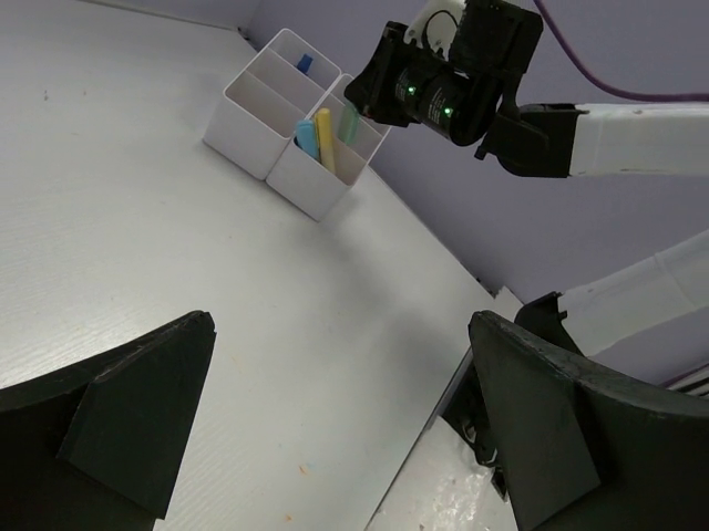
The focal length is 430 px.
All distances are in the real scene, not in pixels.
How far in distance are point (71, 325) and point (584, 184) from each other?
2.323 ft

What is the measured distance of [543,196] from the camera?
2.375 ft

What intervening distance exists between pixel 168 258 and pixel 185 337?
0.296 metres

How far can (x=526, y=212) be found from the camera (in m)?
0.745

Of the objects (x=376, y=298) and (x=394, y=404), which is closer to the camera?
(x=394, y=404)

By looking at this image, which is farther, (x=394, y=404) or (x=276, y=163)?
(x=276, y=163)

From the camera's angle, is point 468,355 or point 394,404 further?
point 468,355

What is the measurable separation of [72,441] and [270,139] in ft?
1.573

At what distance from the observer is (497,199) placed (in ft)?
2.496

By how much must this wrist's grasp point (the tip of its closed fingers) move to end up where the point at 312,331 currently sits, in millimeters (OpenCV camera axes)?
(-40, 45, 299)

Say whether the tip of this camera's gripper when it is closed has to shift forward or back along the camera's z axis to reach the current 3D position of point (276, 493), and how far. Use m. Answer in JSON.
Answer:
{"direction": "forward", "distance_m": 0.171}

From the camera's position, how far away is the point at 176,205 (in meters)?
0.443

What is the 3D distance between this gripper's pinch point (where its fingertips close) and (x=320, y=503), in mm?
251

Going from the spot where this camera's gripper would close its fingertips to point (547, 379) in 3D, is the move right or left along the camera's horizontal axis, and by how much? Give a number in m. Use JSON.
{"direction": "right", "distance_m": 0.046}

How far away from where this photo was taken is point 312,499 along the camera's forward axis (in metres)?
0.335

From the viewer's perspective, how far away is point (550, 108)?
0.383 m

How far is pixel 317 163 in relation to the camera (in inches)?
20.61

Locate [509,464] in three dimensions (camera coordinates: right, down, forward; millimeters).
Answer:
(41, 52, 116)

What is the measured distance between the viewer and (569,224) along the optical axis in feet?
2.357

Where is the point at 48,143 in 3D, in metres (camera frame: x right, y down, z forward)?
(-0.285, -0.118, 0.394)

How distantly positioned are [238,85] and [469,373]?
458 millimetres

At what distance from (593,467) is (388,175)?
800 mm

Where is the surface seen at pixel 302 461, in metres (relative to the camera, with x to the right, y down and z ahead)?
(-0.044, 0.154, 0.350)

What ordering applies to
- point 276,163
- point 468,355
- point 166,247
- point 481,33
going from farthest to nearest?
point 468,355 > point 276,163 > point 166,247 > point 481,33

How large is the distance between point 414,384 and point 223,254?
25.4cm

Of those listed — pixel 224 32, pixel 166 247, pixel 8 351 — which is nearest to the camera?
pixel 8 351

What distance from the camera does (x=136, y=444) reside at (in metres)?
0.101
